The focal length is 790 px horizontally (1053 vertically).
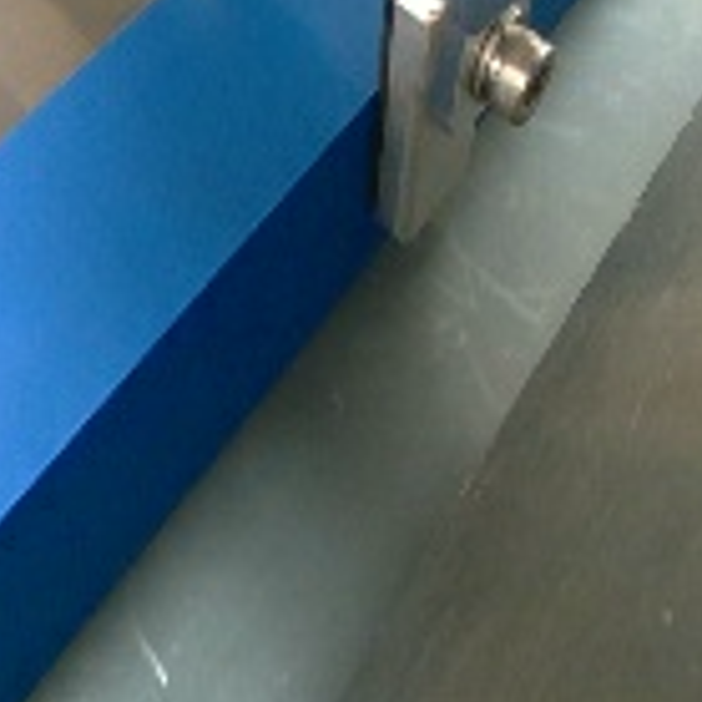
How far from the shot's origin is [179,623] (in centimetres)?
12.4

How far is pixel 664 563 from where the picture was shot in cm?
9.4

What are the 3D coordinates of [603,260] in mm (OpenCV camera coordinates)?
(44, -12, 142)

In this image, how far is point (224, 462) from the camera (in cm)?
13.4

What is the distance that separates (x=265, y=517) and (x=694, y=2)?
0.133 metres

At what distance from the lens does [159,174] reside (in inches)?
4.34

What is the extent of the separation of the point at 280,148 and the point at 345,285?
0.118 feet

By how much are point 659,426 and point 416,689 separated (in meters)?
0.041

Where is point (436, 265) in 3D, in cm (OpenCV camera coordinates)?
(1.6, -1.2, 15.2)

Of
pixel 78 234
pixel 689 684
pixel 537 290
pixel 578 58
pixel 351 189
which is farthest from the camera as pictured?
pixel 578 58

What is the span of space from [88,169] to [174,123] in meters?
0.014

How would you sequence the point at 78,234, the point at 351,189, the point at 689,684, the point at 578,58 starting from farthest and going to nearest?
the point at 578,58, the point at 351,189, the point at 78,234, the point at 689,684

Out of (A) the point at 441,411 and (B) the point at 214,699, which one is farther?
(A) the point at 441,411

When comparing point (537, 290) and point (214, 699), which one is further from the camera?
point (537, 290)

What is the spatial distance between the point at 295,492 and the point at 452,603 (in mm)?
33

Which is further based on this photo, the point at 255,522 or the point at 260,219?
the point at 255,522

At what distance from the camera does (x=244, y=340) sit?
12.1cm

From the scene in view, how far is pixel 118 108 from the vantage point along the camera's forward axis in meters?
0.115

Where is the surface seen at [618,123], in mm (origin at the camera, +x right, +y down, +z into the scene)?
(56, -36, 168)

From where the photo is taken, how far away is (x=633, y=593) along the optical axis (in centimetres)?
9.5

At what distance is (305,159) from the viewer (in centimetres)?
11.2

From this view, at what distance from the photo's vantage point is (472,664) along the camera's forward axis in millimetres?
102

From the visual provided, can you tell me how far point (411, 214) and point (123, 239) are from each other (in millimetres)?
46
